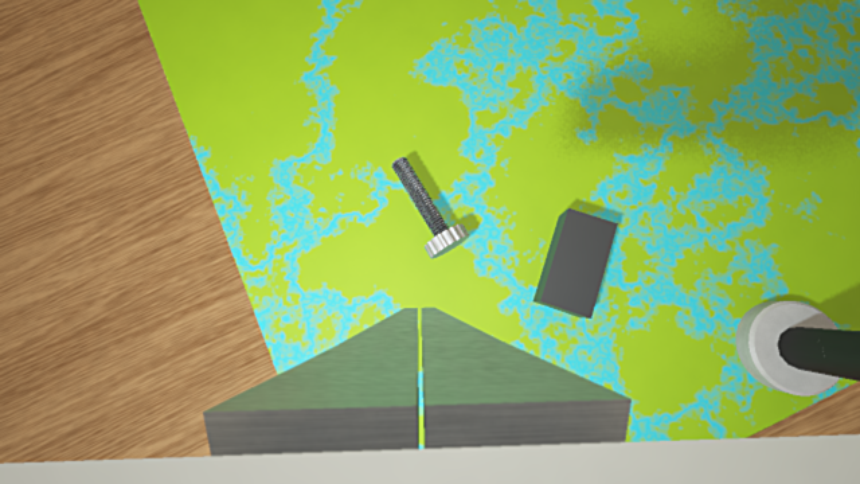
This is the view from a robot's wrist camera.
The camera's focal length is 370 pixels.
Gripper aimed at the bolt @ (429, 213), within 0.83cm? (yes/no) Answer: No.
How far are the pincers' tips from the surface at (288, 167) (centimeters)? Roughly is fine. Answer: 38cm.
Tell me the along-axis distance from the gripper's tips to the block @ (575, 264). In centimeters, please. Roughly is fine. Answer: 24cm.
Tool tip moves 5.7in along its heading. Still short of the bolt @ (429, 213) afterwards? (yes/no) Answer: Yes.
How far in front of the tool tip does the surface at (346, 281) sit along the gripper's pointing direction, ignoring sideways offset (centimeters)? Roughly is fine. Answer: 29cm.
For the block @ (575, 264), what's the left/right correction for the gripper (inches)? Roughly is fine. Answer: Right by 6in.
